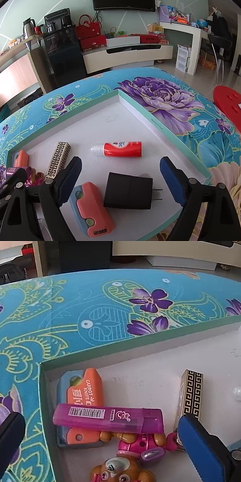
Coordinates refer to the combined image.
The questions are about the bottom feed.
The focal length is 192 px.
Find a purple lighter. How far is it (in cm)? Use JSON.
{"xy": [108, 416], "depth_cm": 13.3}
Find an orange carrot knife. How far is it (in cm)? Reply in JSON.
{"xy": [86, 391], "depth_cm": 16.2}
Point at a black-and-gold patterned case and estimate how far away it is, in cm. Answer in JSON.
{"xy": [192, 394], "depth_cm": 16.3}
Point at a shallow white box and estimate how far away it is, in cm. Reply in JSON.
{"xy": [216, 357], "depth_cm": 20.8}
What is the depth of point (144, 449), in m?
0.126
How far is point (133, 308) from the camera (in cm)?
26.1
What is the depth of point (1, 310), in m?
0.257
